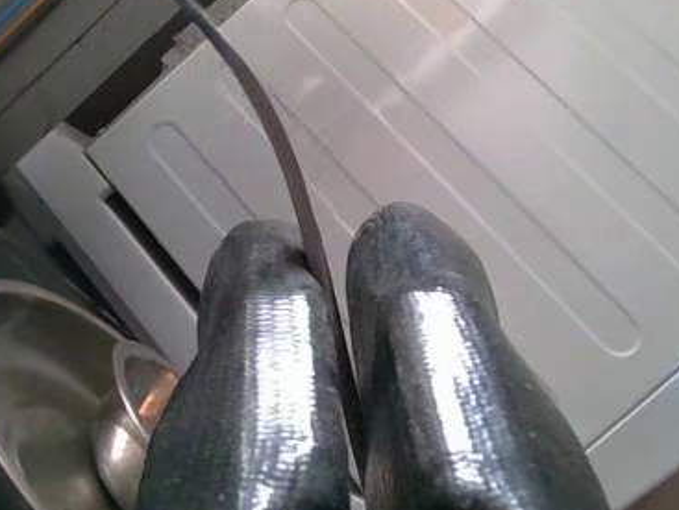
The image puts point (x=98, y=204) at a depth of 0.601 m.
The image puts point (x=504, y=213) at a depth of 0.602 m.
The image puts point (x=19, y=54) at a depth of 0.347 m.
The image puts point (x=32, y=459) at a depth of 0.300 m.
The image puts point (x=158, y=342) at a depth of 0.586 m.
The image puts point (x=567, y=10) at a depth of 0.598 m.
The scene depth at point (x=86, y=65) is 0.375 m.
